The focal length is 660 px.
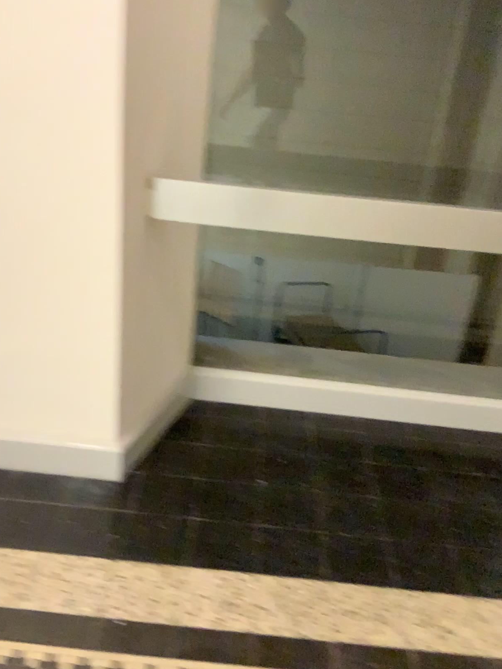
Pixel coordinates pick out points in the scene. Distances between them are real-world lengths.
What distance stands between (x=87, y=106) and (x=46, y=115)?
0.37ft

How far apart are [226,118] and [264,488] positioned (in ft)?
4.14

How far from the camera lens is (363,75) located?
2.21 meters

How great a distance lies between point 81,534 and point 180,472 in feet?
1.41

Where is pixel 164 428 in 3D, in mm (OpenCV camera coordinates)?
(-319, 350, 2425)

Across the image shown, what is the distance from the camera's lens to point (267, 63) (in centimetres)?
220

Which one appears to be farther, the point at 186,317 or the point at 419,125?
the point at 186,317

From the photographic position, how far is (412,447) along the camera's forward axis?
2521mm

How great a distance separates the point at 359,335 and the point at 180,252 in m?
1.02

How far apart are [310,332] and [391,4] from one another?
130 centimetres

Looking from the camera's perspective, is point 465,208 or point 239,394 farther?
point 239,394

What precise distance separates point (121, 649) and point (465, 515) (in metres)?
1.19

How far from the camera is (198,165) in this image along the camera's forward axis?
2.28m

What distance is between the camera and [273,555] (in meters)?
1.92

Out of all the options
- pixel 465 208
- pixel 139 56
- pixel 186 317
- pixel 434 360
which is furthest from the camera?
pixel 434 360

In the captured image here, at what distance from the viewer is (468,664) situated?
1.64 metres

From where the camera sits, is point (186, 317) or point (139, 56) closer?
point (139, 56)

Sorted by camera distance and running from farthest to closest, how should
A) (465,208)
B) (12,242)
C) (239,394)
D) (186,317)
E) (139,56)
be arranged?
1. (239,394)
2. (186,317)
3. (465,208)
4. (12,242)
5. (139,56)

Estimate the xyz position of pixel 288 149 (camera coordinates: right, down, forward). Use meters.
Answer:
(0.13, -0.64, 2.31)

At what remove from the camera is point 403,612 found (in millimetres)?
1770

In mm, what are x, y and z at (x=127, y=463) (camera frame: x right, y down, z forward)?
(-413, 430, 2185)

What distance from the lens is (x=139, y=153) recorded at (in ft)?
6.13

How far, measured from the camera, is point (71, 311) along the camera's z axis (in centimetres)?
195
